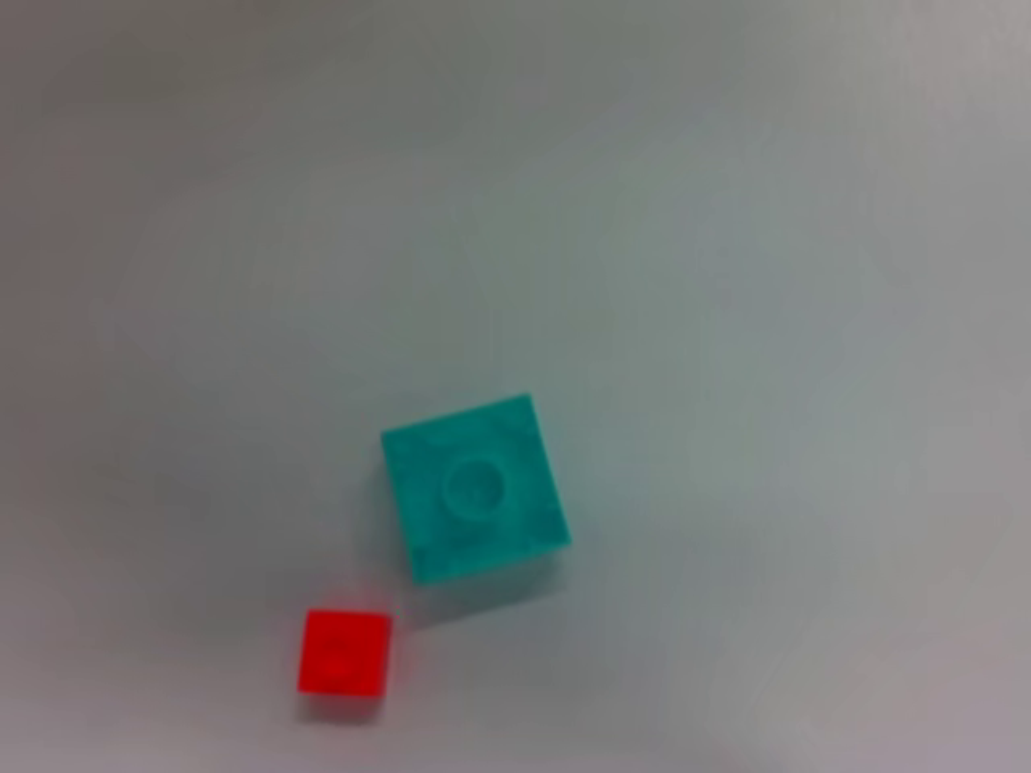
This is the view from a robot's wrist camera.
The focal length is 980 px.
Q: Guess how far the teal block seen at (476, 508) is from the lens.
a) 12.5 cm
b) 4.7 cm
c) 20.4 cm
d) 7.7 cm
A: c) 20.4 cm
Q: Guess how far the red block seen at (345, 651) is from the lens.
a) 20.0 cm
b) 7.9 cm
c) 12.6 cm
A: a) 20.0 cm
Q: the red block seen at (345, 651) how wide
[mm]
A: 18 mm
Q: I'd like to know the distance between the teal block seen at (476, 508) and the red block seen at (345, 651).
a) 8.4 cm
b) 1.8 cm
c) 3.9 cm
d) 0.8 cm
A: c) 3.9 cm
